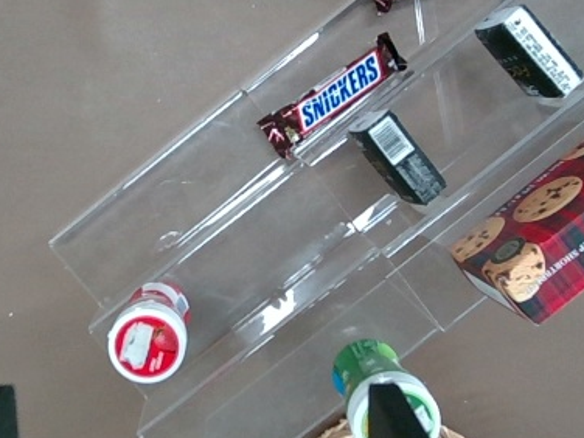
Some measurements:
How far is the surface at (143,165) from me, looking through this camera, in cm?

Roughly 57.6 cm from the viewpoint.

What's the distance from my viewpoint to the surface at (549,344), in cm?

64.4 cm from the camera.

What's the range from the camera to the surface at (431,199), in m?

Around 0.459 m.

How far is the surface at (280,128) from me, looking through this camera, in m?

I'd say 0.514 m.

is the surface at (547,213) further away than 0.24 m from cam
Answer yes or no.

yes

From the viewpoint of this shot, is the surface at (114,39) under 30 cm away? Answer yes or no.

no

